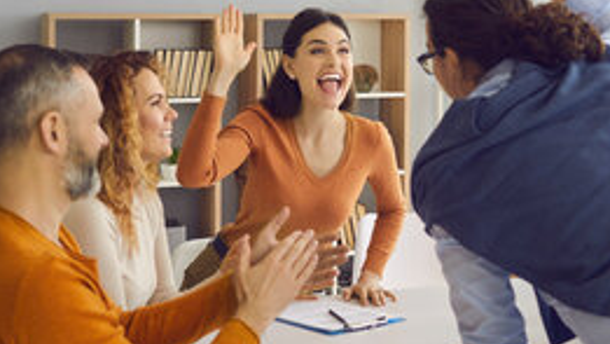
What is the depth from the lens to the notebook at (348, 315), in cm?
286.5
